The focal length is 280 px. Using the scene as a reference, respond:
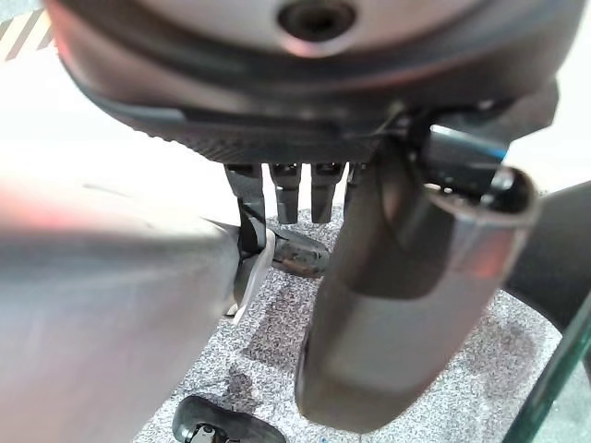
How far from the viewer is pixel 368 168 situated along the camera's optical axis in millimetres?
70

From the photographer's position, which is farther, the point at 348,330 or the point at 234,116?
the point at 348,330

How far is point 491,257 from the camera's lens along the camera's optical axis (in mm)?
61

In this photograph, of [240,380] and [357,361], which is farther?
[240,380]

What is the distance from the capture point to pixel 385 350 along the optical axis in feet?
0.27

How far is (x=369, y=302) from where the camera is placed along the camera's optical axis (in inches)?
2.96

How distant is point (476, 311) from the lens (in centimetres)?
7.2

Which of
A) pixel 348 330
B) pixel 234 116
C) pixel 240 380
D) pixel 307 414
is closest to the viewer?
pixel 234 116

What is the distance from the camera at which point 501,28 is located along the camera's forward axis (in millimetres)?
40

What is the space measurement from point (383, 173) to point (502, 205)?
0.090ft

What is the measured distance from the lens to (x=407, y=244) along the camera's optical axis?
0.06 meters

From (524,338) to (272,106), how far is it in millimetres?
668

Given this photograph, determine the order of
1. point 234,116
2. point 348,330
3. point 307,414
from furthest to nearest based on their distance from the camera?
point 307,414
point 348,330
point 234,116

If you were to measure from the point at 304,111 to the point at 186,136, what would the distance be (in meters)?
0.03

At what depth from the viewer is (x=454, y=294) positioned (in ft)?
0.22

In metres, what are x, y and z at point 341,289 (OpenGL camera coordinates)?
(0.009, -0.016, -0.083)

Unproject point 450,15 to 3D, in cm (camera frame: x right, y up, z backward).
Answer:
(2.0, 3.1, -4.0)

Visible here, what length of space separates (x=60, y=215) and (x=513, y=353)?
26.77 inches

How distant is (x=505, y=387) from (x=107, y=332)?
671 millimetres

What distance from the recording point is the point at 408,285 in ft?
0.22

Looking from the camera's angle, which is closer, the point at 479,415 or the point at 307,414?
the point at 307,414

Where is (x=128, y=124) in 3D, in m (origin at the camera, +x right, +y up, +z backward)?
(-0.039, 0.024, -0.061)
